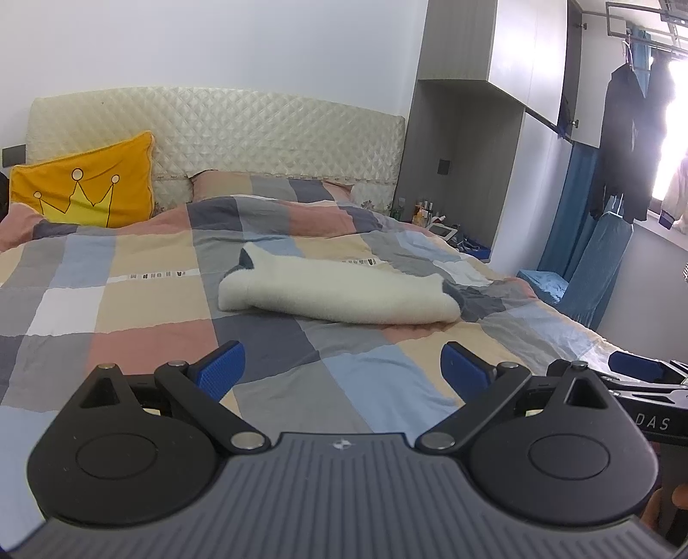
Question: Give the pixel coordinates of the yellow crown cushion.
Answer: (86, 189)

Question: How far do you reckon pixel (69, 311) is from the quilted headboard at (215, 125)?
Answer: 0.947 m.

